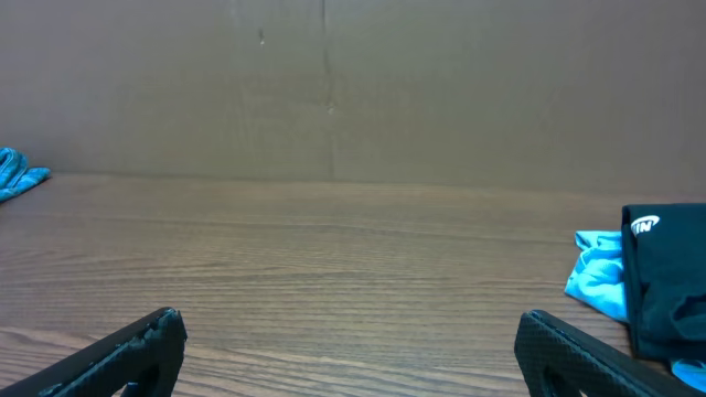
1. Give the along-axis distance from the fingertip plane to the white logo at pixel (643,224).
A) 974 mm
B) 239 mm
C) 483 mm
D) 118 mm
B
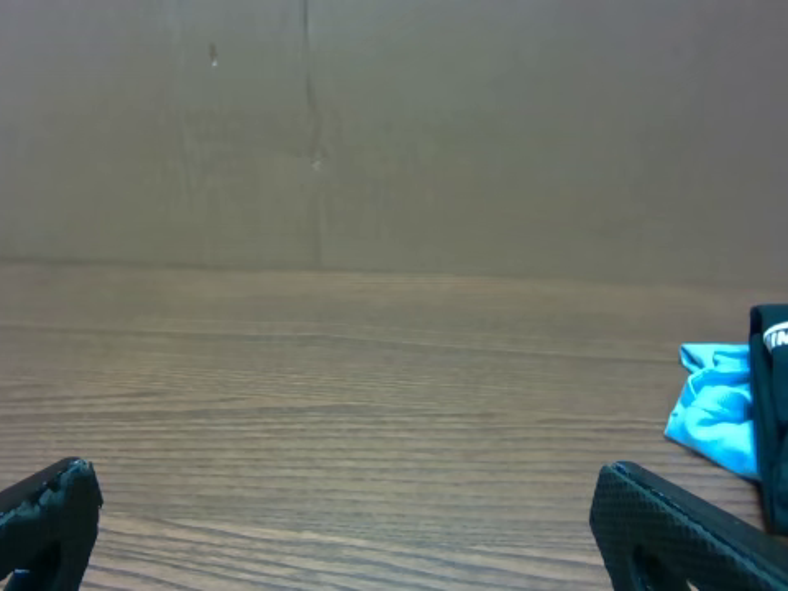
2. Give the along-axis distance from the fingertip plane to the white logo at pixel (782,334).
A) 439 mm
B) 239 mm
B
